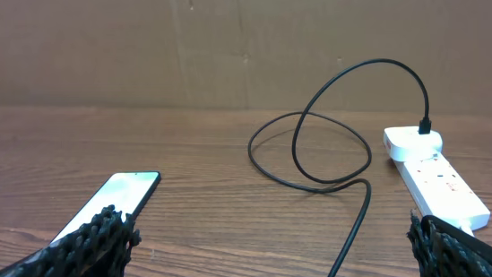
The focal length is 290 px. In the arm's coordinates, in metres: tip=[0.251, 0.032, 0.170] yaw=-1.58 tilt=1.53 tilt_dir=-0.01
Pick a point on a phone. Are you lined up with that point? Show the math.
Phone: pixel (125, 191)
Where the gripper would land if it went straight down: below the image
Gap right in the image ≈ -0.216 m
Gap up in the image ≈ 0.239 m
Image right, in the arm's axes = (cos(yaw), sin(yaw)) = (cos(-1.58), sin(-1.58)) = (-0.009, -1.000)
Image up, in the arm's axes = (-sin(yaw), cos(yaw)) = (1.000, -0.009)
Move = gap right × image right + gap up × image up = -0.216 × (-0.009, -1.000) + 0.239 × (1.000, -0.009) = (0.241, 0.214) m
New position = tip + move = (0.251, 0.032) + (0.241, 0.214) = (0.492, 0.246) m
Length of the move = √(0.241² + 0.214²) = 0.322 m
Lined up (within 0.02 m)? 0.322 ≥ 0.02, so no
